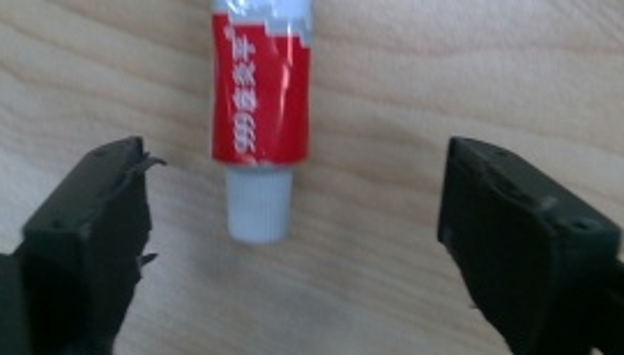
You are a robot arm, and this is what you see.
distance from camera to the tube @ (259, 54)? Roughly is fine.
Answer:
95 mm
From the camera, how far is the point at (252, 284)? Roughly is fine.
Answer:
133 mm
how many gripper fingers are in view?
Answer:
Two
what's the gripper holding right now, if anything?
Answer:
Nothing, it's open
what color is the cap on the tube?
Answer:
The cap is white.
